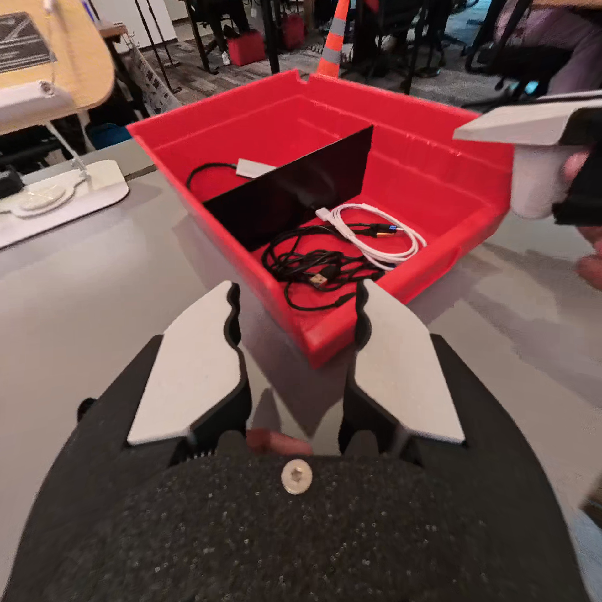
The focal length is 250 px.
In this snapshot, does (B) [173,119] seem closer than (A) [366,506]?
No

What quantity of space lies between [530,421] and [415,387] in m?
0.151

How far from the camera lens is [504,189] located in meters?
0.191

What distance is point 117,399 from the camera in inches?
2.66

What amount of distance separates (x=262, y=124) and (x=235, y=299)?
29.6 centimetres

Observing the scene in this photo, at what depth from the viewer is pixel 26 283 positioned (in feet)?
0.936

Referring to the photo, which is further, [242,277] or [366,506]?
[242,277]

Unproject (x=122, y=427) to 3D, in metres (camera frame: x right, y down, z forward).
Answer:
(-0.043, 0.031, 0.061)

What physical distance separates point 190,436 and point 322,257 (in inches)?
7.64

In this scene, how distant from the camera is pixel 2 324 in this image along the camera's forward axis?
0.253 m

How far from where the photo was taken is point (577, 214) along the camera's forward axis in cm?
14.1

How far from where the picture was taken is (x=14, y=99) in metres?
0.245

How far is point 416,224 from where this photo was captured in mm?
267

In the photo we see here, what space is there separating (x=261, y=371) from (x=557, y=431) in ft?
0.634

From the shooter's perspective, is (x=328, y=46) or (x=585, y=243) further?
(x=328, y=46)

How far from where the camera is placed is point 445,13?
2374 mm

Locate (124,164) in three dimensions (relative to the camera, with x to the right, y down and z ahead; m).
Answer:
(-0.310, -0.240, 0.443)

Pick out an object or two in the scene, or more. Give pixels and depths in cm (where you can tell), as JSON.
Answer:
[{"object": "silver hub", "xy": [254, 167], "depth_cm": 31.2}, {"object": "grey table", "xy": [81, 277], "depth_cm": 28.2}, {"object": "black divider", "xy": [293, 182], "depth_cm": 24.4}, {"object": "red bin", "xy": [228, 130], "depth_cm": 29.9}, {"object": "coiled white cable", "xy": [384, 234]}]
